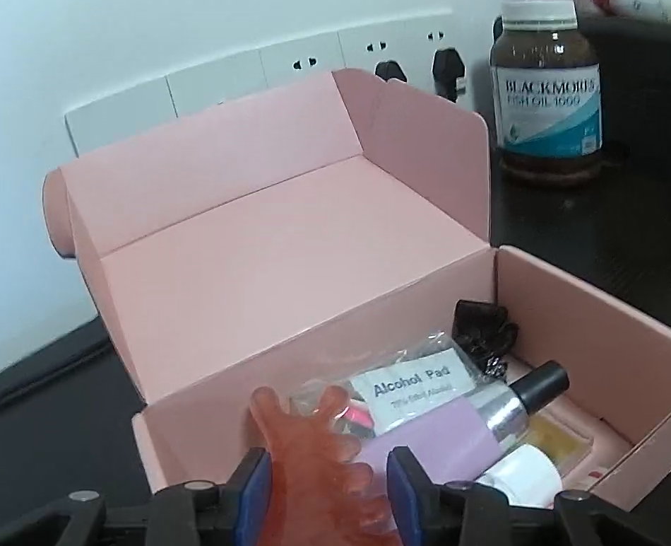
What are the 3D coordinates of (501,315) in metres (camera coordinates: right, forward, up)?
(0.077, 0.236, -0.019)

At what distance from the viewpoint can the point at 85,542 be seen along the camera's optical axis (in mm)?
69

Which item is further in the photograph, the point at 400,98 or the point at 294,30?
the point at 294,30

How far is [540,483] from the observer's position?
15.5 cm

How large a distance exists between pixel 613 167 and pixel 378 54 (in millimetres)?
255

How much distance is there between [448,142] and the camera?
24.5 centimetres

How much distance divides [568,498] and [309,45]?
0.446 m

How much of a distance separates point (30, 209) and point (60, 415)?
166 millimetres

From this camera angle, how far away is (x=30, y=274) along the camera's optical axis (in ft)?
1.198

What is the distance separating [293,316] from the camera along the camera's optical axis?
218mm

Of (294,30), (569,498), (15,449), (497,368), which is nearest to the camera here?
(569,498)

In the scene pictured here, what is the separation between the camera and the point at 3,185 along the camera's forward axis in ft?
1.109

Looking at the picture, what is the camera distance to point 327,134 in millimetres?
306

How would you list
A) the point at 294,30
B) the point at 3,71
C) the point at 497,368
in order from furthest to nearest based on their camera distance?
the point at 294,30
the point at 3,71
the point at 497,368

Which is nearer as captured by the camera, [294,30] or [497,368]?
[497,368]

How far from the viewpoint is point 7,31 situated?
0.309 meters

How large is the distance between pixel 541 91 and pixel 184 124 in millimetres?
282

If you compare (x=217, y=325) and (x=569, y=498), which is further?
(x=217, y=325)

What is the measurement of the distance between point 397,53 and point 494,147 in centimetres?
15.2

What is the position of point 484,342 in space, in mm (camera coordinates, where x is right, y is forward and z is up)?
(67, 230, -30)

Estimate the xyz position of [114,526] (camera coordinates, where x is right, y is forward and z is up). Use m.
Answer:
(-0.041, 0.082, -0.045)

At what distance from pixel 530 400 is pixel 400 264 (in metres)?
0.088

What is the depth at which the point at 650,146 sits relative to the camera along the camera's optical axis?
0.427 m
